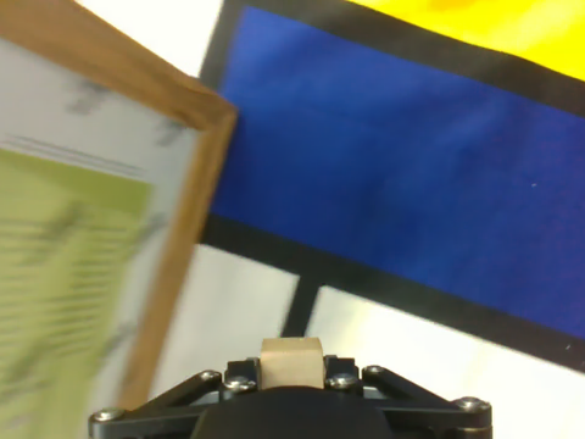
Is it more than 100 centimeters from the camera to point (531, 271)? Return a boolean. false
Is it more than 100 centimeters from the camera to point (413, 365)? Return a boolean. false
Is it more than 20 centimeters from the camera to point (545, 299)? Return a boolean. true
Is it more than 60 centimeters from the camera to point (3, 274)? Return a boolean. false
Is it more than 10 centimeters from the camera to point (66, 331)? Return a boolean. true
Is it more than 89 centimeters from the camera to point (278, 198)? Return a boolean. false
